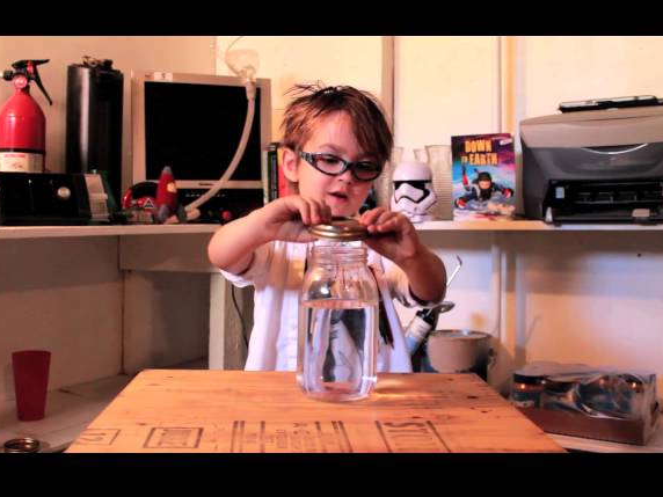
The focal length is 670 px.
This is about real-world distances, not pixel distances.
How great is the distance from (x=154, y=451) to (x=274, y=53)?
215cm

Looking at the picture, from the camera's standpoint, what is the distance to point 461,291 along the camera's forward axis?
6.89ft

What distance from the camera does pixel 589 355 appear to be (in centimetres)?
190

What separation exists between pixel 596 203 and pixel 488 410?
119cm

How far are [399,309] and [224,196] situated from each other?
675mm

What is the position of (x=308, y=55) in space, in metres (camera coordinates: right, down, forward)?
(-0.08, -0.68, 2.36)

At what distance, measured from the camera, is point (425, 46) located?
2.14m

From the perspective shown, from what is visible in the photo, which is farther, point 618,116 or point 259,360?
point 618,116

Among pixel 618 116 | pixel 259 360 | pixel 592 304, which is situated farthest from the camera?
pixel 592 304

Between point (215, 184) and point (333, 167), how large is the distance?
42.3 inches

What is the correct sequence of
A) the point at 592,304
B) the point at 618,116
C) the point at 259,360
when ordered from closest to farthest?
the point at 259,360
the point at 618,116
the point at 592,304

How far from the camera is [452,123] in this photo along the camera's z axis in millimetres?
2101

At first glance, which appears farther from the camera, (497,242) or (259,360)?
(497,242)

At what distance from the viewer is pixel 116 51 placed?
7.09 ft

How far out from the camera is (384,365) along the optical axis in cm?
110

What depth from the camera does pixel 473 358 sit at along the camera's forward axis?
5.99 ft

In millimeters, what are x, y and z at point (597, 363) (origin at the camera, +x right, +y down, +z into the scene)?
(741, 319, 1889)

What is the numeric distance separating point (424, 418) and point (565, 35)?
5.02 feet

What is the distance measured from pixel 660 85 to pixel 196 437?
169 centimetres

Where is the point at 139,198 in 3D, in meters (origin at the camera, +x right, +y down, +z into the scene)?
(-0.54, -0.14, 1.90)

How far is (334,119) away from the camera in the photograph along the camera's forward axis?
43.9 inches

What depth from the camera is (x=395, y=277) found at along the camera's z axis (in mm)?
1152

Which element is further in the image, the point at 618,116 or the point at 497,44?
the point at 497,44
